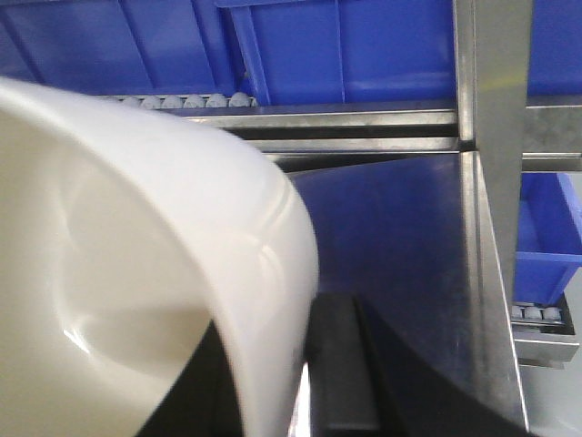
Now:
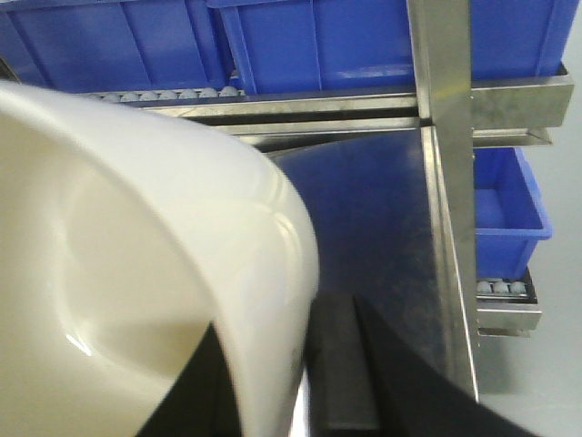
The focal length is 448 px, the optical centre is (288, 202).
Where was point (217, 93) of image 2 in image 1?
[227, 100]
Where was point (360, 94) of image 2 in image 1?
[389, 108]
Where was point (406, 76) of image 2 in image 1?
[445, 88]
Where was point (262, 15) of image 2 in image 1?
[278, 16]
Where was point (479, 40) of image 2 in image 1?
[535, 50]
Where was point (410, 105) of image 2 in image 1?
[449, 122]
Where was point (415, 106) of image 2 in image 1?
[454, 125]
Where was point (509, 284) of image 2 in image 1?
[542, 309]
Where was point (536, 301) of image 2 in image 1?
[572, 331]
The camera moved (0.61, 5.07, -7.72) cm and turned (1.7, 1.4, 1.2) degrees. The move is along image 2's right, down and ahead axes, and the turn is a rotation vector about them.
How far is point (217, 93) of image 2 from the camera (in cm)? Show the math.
In image 1: (227, 100)
Lens distortion: small
Corrected for the turn = (227, 100) rotated by (-1.7, -1.4, -1.2) degrees = (214, 115)
Parallax in y = 115 − 93 = 22 px
Pixels from centre = 115 − 202 = -87 px
Depth = (focal length × move down − pixels from centre × move ahead) / parallax = (448 × 5.07 − (-87) × (-7.72)) / 22 = (2271.36 − 671.64) / 22 = 1599.72 / 22 = 72.7 cm
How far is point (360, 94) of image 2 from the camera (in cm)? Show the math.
In image 1: (389, 108)
Lens distortion: small
Corrected for the turn = (389, 108) rotated by (-1.7, -1.4, -1.2) degrees = (375, 120)
Parallax in y = 120 − 94 = 26 px
Pixels from centre = 120 − 202 = -82 px
Depth = (focal length × move down − pixels from centre × move ahead) / parallax = (448 × 5.07 − (-82) × (-7.72)) / 26 = (2271.36 − 633.04) / 26 = 1638.32 / 26 = 63.0 cm
